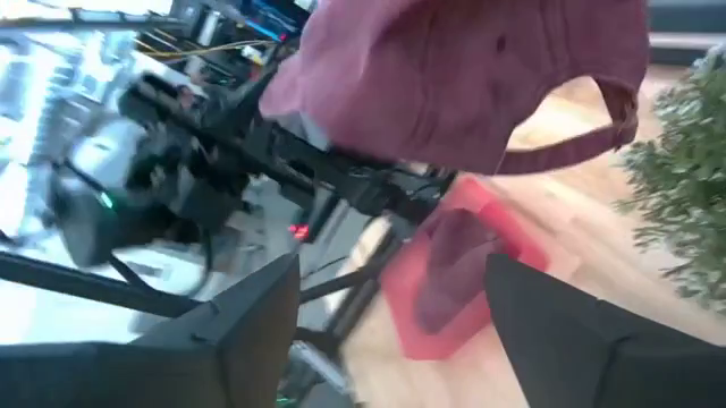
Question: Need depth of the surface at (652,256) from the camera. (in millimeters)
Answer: 395

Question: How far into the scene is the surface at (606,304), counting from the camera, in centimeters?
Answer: 7.3

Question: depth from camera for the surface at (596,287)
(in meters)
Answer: 0.431

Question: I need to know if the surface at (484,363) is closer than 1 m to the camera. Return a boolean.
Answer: True

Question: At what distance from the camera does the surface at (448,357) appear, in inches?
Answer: 22.5

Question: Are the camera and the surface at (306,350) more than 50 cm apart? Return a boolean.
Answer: True

